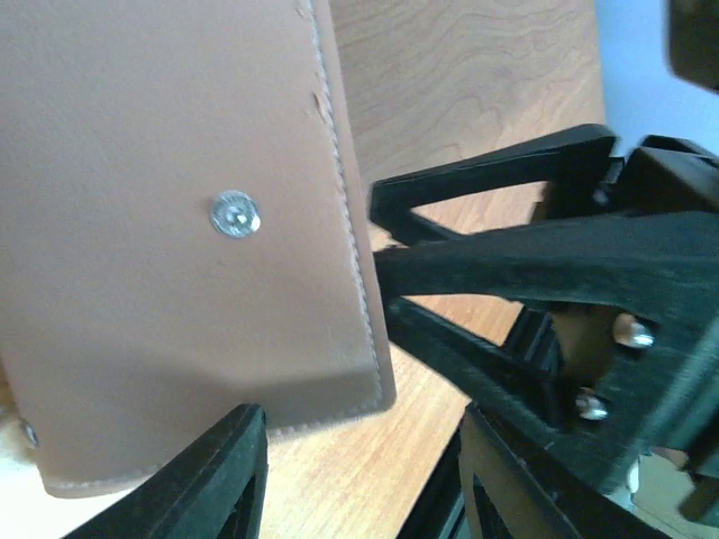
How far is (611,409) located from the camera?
0.312 feet

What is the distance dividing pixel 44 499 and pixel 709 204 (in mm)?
166

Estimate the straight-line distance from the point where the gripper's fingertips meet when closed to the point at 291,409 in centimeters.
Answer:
1.6

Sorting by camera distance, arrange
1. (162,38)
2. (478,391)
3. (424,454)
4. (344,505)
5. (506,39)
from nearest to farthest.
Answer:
(162,38), (478,391), (344,505), (424,454), (506,39)

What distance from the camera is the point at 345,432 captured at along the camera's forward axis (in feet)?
0.62

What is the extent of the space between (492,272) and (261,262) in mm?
49

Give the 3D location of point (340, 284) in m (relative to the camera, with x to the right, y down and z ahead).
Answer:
(-0.003, 0.003, 0.096)

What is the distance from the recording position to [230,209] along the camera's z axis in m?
0.09

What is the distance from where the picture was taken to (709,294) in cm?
7.6

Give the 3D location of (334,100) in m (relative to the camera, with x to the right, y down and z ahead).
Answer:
(-0.005, -0.036, 0.094)

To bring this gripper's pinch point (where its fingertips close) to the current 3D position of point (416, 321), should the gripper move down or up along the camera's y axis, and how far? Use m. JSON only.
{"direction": "up", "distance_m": 0.022}

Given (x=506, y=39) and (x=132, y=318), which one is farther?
(x=506, y=39)

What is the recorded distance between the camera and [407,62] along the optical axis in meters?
0.21

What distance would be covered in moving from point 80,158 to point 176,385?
0.05 metres

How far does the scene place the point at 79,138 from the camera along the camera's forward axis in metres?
0.08

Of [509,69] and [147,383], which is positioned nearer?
[147,383]

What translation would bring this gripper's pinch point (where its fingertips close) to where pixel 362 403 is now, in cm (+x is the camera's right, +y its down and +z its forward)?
(0.0, -0.5, 0.5)

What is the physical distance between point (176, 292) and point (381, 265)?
0.149 feet

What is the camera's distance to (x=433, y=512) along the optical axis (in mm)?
252

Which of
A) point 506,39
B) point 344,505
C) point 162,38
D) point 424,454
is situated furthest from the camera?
point 506,39

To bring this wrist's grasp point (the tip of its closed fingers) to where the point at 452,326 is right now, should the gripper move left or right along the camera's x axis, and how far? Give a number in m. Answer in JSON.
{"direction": "right", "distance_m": 0.023}

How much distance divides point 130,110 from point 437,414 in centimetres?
21.9

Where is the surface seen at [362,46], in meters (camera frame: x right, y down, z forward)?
(0.003, -0.096, 0.188)

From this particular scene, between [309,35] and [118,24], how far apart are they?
0.04 meters

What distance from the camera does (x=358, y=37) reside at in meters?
0.19

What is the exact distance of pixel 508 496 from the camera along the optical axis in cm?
7.0
